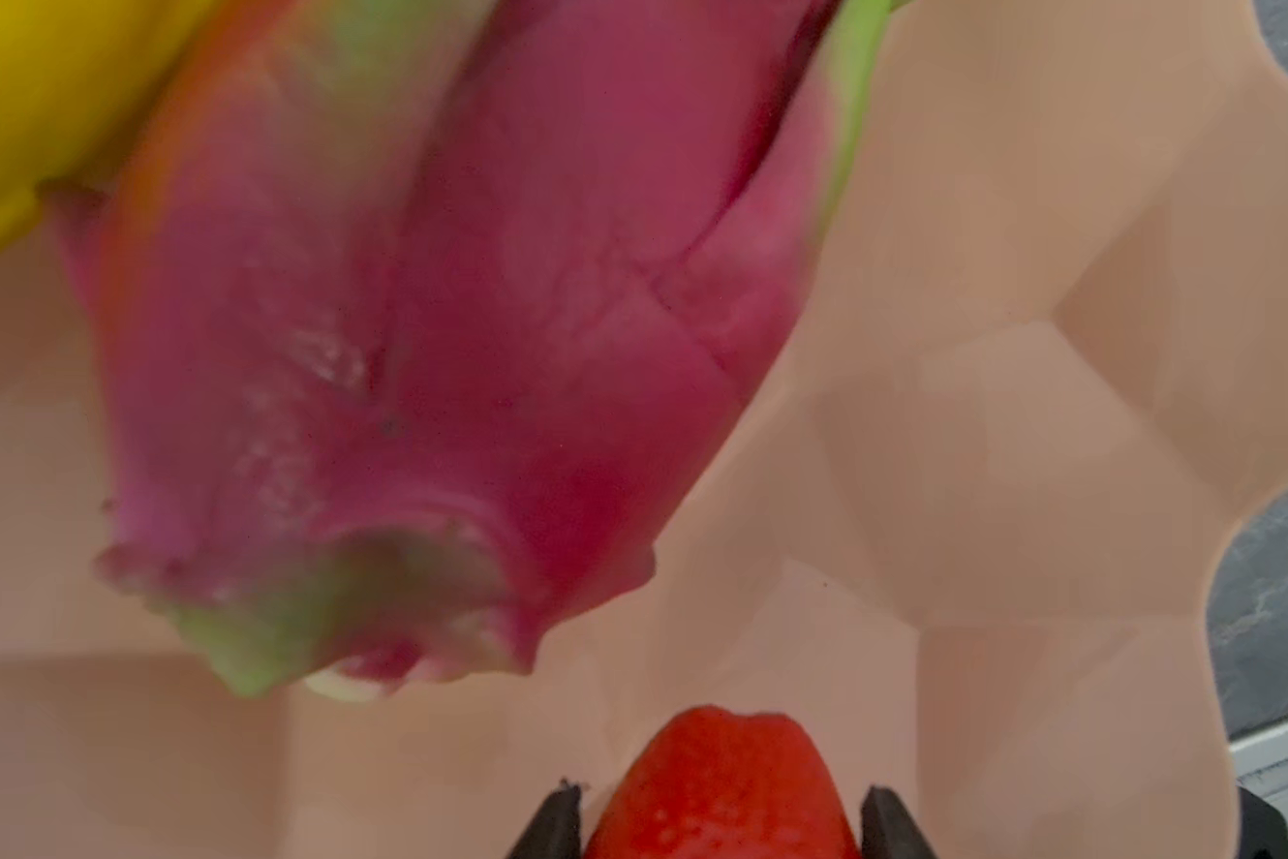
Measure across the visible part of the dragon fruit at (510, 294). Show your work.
Actual span: about 7.9 cm
Opposite edges: (80, 294), (804, 294)
Apparent span = 804 - 80 = 724 px
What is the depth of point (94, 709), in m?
0.101
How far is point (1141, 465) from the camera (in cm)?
12.0
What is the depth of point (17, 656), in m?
0.098
